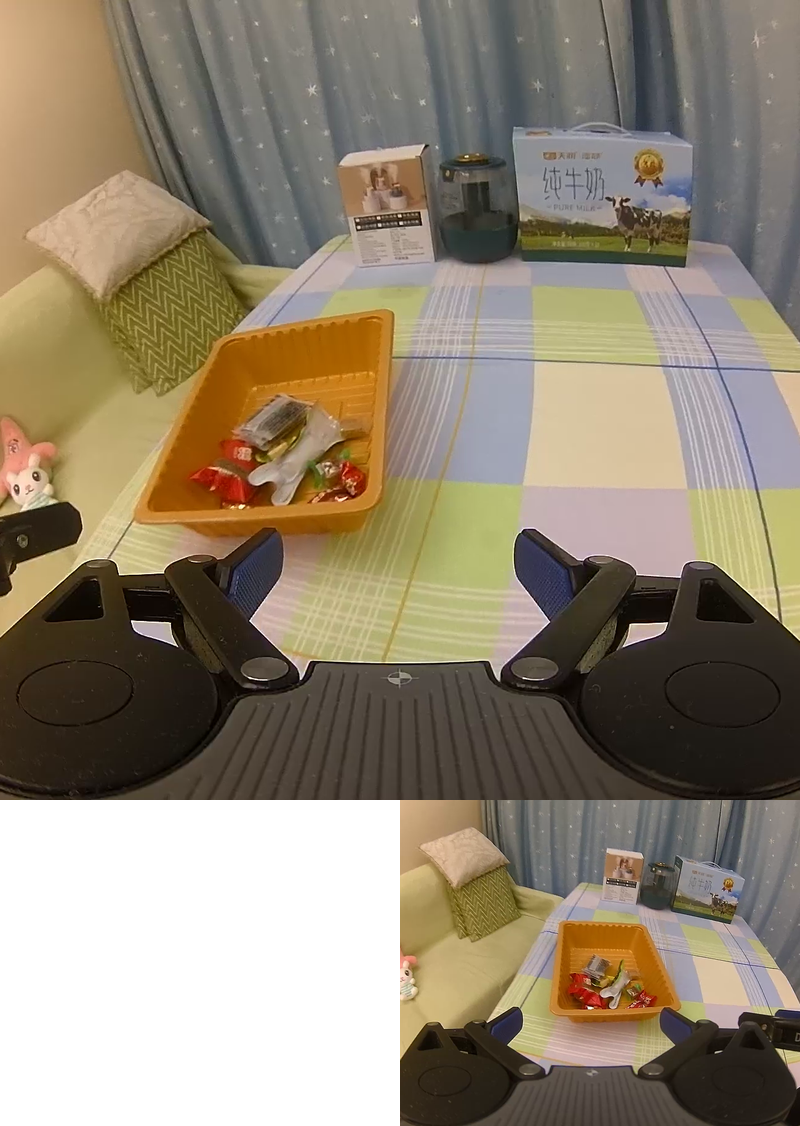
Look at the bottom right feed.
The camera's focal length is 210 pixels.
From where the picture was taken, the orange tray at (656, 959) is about four hundred twenty-four millimetres away.
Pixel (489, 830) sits one thousand one hundred fifty millimetres from the camera.
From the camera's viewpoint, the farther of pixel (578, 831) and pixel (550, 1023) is pixel (578, 831).
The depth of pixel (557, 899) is one thousand one hundred ninety-four millimetres.
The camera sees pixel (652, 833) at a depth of eight hundred fifty-one millimetres.
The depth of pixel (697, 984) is four hundred sixty-nine millimetres.
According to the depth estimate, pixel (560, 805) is nine hundred fifty-four millimetres from the camera.
